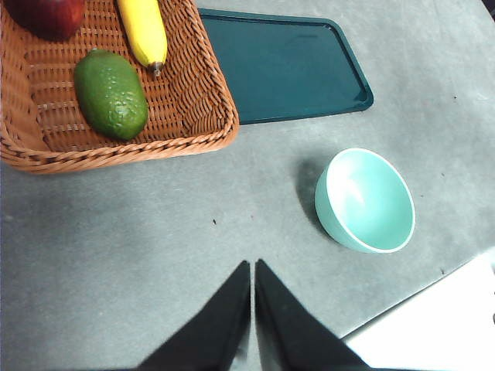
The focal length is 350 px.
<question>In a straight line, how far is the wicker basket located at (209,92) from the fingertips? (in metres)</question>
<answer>0.257 m</answer>
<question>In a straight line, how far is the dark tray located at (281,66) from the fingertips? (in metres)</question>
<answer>0.407 m</answer>
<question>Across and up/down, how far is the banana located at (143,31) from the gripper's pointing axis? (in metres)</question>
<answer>0.108 m left, 0.092 m up</answer>
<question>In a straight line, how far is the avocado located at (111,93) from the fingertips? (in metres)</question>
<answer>0.226 m</answer>
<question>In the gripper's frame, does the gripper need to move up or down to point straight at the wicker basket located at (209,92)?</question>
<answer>up</answer>
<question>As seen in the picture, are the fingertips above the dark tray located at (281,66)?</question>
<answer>no</answer>
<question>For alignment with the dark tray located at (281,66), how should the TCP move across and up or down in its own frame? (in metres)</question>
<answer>0.038 m right, 0.056 m up</answer>
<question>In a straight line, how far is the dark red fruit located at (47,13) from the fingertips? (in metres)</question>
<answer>0.306 m</answer>
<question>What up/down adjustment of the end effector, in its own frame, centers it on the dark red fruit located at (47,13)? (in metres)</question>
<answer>0.104 m up</answer>
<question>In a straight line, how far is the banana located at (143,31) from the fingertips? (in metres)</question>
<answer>0.306 m</answer>
